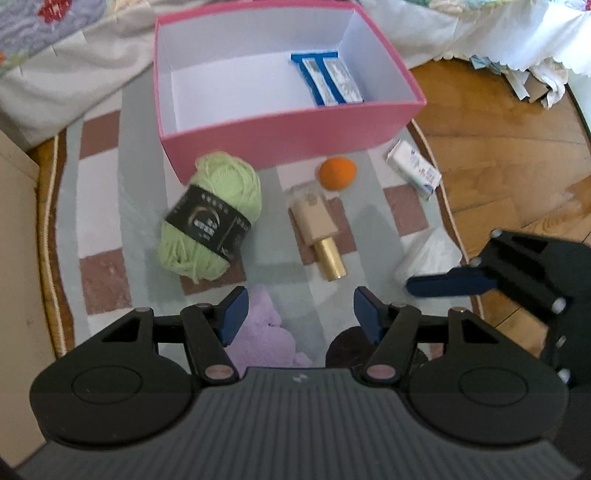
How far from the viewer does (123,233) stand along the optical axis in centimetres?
26.7

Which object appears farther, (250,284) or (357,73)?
(357,73)

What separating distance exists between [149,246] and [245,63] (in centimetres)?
28.9

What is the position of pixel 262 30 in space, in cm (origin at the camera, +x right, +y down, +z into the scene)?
(-5.0, -27.6, 31.1)

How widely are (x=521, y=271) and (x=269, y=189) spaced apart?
10.42 inches

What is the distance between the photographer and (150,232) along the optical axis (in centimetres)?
27.4

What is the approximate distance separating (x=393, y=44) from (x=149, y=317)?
493 mm

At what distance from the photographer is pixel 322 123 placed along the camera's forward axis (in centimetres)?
25.3

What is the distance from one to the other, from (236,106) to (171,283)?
0.236 metres

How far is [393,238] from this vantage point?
1.090 feet

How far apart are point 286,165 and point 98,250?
0.813 ft

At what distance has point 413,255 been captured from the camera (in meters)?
0.312

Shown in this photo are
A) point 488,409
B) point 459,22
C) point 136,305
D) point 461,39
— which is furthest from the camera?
point 461,39

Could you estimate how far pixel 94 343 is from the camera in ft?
0.199

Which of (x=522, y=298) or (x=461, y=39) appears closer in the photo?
(x=522, y=298)

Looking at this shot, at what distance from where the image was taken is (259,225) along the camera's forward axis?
302mm

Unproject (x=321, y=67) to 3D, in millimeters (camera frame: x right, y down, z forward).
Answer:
(35, -236, 356)

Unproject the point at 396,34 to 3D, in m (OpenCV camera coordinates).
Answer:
(0.161, -0.316, 0.346)

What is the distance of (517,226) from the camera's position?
0.408 m

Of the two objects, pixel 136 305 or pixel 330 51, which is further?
pixel 330 51

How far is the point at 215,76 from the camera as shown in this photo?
339mm

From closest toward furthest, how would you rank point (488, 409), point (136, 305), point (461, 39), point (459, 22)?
point (488, 409), point (136, 305), point (459, 22), point (461, 39)

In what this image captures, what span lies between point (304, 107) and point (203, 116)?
136 mm
